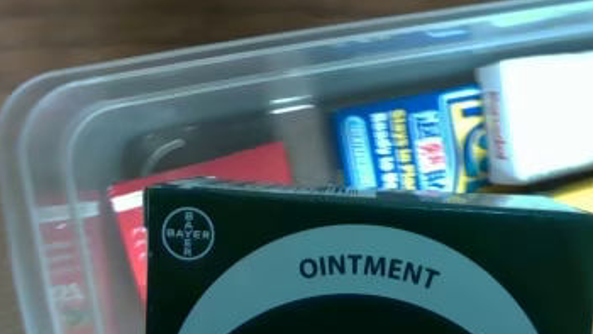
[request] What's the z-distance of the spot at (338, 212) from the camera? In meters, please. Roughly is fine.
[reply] 0.08 m
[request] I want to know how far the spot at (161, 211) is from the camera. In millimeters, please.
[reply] 81 mm
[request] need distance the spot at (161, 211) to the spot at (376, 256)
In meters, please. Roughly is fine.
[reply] 0.03 m
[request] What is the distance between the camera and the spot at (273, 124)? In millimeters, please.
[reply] 259 mm
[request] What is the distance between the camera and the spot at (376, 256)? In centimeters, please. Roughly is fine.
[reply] 8 cm
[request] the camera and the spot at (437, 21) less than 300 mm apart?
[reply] Yes
